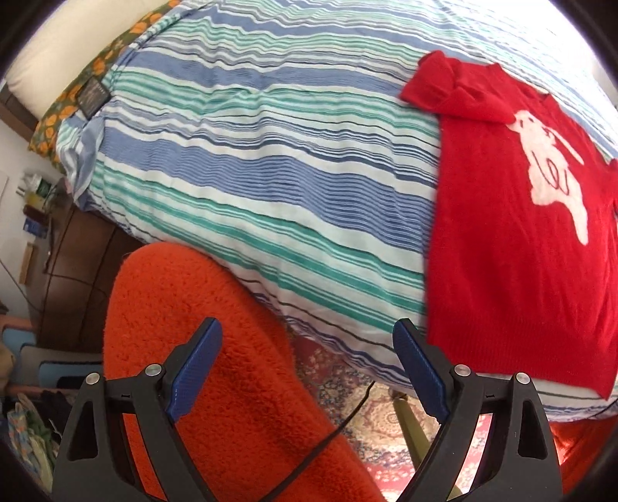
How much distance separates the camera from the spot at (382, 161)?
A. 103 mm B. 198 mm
B. 198 mm
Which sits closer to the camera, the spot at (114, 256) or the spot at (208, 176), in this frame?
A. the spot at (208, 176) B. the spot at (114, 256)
A. the spot at (208, 176)
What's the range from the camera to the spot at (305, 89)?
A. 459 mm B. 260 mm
B. 260 mm
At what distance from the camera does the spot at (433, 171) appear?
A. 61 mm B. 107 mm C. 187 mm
C. 187 mm
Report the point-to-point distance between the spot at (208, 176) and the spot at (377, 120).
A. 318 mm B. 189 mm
B. 189 mm
